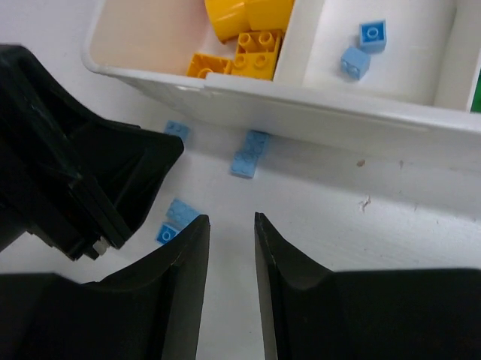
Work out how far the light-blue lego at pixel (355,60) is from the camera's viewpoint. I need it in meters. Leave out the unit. 0.186
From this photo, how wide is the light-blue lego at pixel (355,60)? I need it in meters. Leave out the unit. 0.019
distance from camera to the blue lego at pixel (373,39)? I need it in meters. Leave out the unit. 0.191
